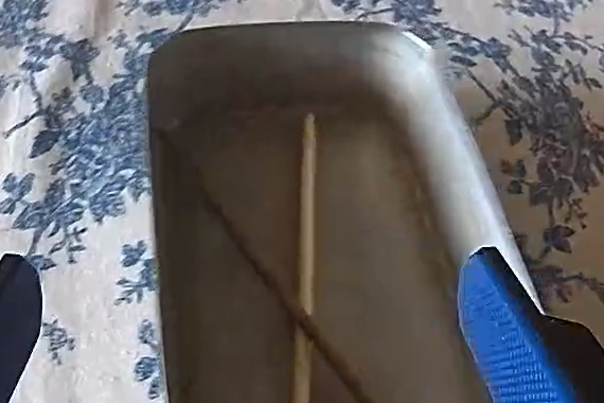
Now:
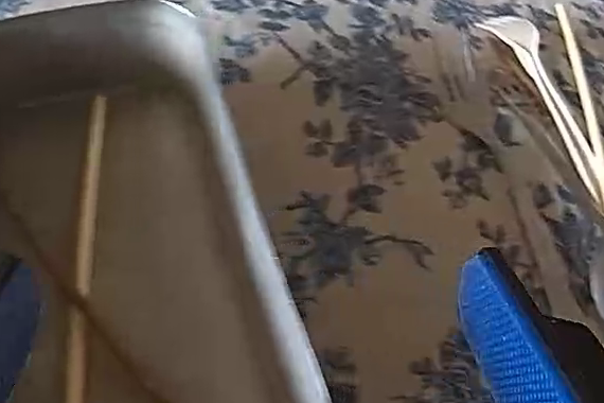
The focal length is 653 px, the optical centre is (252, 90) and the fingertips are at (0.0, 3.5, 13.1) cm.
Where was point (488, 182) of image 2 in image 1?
out of view
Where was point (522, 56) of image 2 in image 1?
out of view
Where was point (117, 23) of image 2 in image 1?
[347, 44]
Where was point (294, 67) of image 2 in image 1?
[486, 104]
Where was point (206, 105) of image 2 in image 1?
[426, 136]
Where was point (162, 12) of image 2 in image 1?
[395, 39]
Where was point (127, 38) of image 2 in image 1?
[352, 60]
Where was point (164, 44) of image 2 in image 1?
[388, 70]
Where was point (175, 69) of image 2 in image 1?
[393, 96]
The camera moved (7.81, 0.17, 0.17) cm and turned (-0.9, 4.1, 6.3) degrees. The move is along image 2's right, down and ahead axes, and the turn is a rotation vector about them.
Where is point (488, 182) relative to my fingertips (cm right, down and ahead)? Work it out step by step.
Same point in image 1: out of view, so can't triangulate
Depth by eye ≈ 29.0 cm
Right of the camera ≈ 11.1 cm
Down from the camera ≈ 4.3 cm
From the fingertips = (right, down, depth) - fingertips = (11.1, 4.3, 29.0) - (0.0, 3.5, 13.1) = (11.1, 0.8, 15.9) cm
Between the fingers? no
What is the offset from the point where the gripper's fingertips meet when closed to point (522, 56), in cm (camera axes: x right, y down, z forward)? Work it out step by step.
Same point in image 1: out of view, so can't triangulate
Depth by eye ≈ 33.1 cm
Right of the camera ≈ 14.6 cm
Down from the camera ≈ -1.8 cm
From the fingertips = (right, down, depth) - fingertips = (14.6, -1.8, 33.1) - (0.0, 3.5, 13.1) = (14.6, -5.3, 20.0) cm
Between the fingers? no
